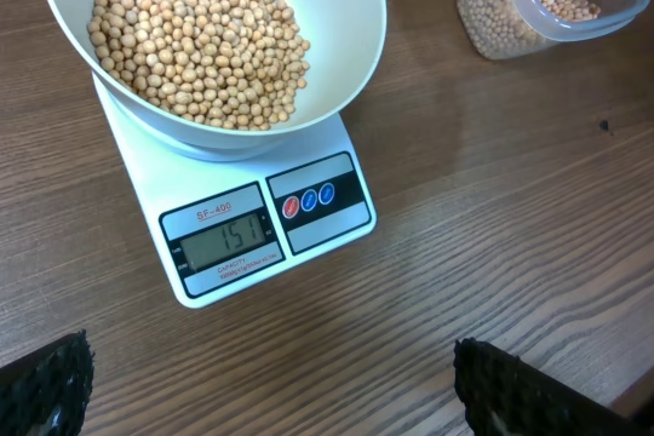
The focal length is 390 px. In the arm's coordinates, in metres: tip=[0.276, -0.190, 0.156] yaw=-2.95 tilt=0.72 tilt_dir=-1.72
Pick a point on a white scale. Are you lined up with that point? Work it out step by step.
White scale: pixel (248, 216)
Spot straight below the gripper: (208, 325)
Error right in the picture ≈ 0.021 m
Error up in the picture ≈ 0.069 m
Picture right, in the arm's axes = (cos(yaw), sin(yaw)) = (cos(-2.95), sin(-2.95)) = (-0.982, -0.190)
Picture up, in the arm's axes = (-sin(yaw), cos(yaw)) = (0.190, -0.982)
Move = error right · picture right + error up · picture up = 0.021 · (-0.982, -0.190) + 0.069 · (0.190, -0.982) = (-0.008, -0.072) m
Goal = tip + move = (0.276, -0.190) + (-0.008, -0.072) = (0.268, -0.262) m
Length of the move = √((-0.008)² + (-0.072)²) = 0.072 m
Lined up (within 0.02 m)? 0.072 ≥ 0.02, so no
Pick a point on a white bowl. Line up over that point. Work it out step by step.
White bowl: pixel (343, 24)
Spot straight below the gripper: (208, 325)
Error right in the picture ≈ 0.064 m
Error up in the picture ≈ 0.180 m
Picture right, in the arm's axes = (cos(yaw), sin(yaw)) = (cos(-2.95), sin(-2.95)) = (-0.982, -0.190)
Picture up, in the arm's axes = (-sin(yaw), cos(yaw)) = (0.190, -0.982)
Move = error right · picture right + error up · picture up = 0.064 · (-0.982, -0.190) + 0.180 · (0.190, -0.982) = (-0.029, -0.189) m
Goal = tip + move = (0.276, -0.190) + (-0.029, -0.189) = (0.247, -0.379) m
Length of the move = √((-0.029)² + (-0.189)²) = 0.191 m
Lined up already (within 0.02 m)? 0.191 ≥ 0.02, so no
